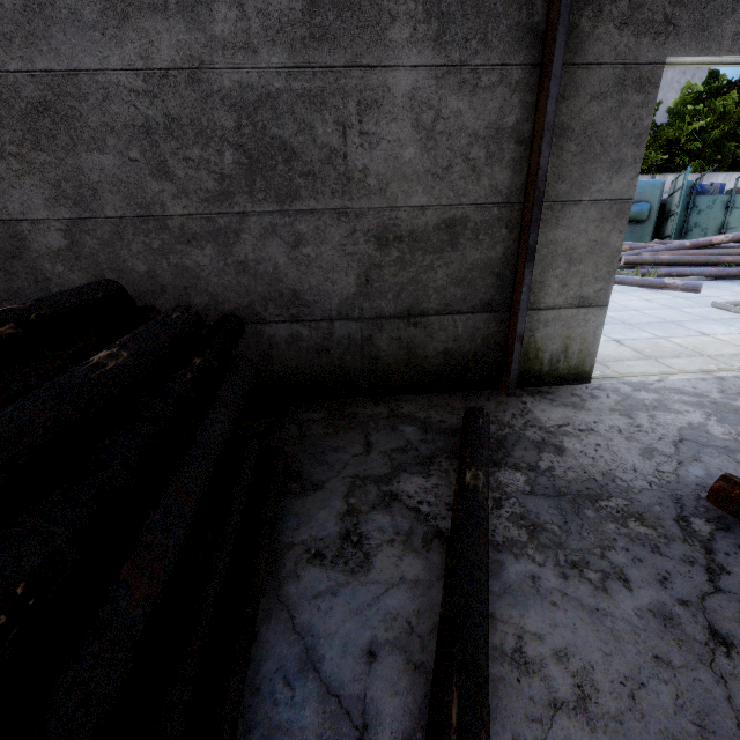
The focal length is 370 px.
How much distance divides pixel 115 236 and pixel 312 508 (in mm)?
3817

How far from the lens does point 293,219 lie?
4.34 meters

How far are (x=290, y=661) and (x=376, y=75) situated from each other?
202 inches

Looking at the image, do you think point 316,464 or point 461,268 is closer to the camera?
point 316,464

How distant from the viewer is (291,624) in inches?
97.1

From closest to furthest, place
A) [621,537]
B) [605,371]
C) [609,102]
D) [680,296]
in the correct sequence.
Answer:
[621,537] → [609,102] → [605,371] → [680,296]

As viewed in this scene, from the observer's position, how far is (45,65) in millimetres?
3629

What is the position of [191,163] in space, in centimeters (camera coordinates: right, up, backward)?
(-195, 226, -405)

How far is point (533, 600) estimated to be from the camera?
101 inches

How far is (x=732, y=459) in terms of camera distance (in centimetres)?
387

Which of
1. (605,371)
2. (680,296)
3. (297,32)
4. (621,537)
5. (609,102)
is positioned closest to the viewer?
(621,537)

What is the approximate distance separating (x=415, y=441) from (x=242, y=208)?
336 cm

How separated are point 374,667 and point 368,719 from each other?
0.81 ft

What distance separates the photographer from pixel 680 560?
282 centimetres

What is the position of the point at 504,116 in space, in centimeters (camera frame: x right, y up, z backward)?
(148, 280, -408)

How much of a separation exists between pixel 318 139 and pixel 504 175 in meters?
2.17

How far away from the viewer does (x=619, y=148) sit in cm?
429

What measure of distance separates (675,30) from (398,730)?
6.55 metres

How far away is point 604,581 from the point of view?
268 centimetres

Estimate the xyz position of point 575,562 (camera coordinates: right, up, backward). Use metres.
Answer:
(1.57, -1.47, -2.83)

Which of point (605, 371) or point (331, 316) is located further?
point (605, 371)

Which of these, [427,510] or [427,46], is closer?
[427,510]

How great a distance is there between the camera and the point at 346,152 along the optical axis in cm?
411
